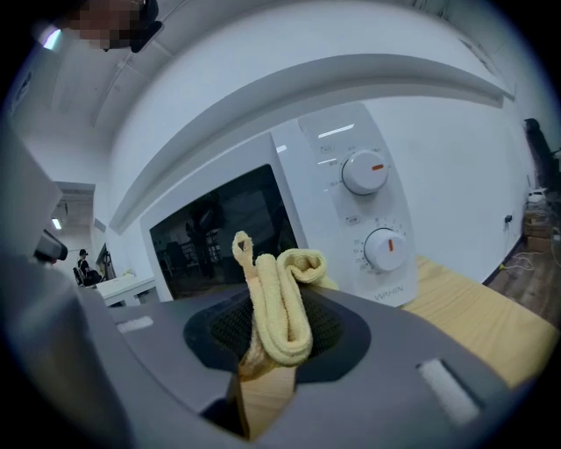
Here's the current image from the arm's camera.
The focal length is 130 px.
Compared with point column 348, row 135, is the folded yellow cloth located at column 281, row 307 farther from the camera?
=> no
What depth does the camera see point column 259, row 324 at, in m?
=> About 0.072 m from the camera.
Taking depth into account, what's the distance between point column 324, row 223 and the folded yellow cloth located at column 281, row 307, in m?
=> I'd say 0.075 m.
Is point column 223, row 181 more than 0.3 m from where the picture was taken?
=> no
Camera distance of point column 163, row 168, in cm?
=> It's 70.6 cm away.
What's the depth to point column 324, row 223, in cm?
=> Looks like 11.3 cm.
